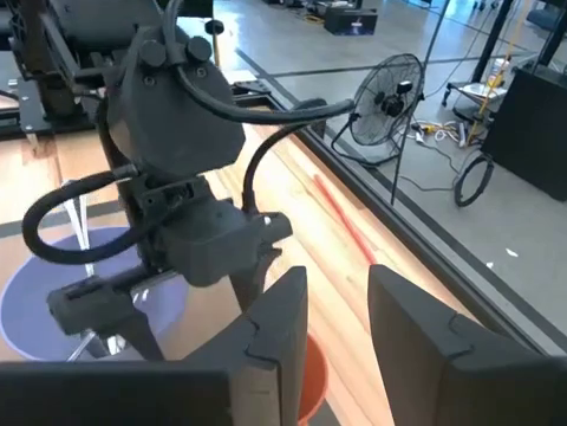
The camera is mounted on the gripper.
Operator: Answer right or left: which side of the red straw @ (352, 230) is the gripper on in the image?
Robot: Left.
Operator: vertically in the picture, does the orange cup @ (315, 365) go down or up to reach the red straw @ (352, 230)?
Robot: Up.
Operator: Is the orange cup @ (315, 365) positioned nearer to the camera than the red straw @ (352, 230), or farther away from it? Answer with closer or farther.
Robot: Closer.
